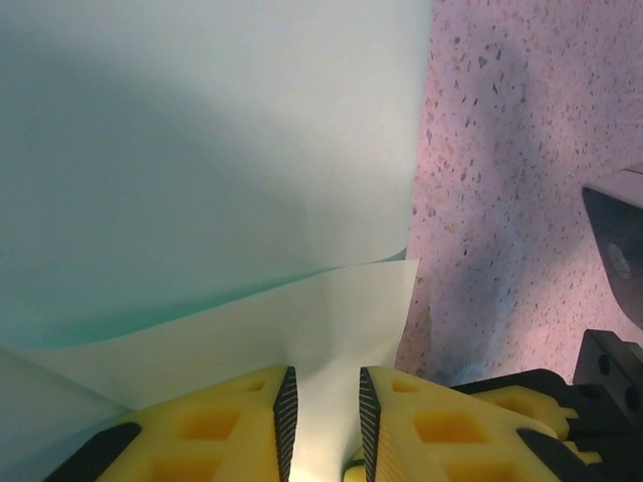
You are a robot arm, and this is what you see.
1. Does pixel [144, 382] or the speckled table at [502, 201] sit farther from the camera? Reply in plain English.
The speckled table at [502, 201] lies farther out.
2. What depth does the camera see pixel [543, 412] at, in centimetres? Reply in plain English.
The depth is 10.8 cm.
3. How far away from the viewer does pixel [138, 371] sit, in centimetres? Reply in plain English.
The camera is 6.9 cm from pixel [138, 371].
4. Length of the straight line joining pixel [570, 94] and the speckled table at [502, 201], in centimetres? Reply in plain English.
Roughly 6.3 cm.
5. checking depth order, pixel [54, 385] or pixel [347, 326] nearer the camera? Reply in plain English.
Pixel [54, 385] is nearer.
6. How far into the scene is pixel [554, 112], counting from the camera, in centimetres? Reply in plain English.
I'd estimate 15.8 cm.
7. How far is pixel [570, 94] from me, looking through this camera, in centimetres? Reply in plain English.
The camera is 16.5 cm from pixel [570, 94].
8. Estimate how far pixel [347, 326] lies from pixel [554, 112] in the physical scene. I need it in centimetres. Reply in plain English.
12.8 cm or so.
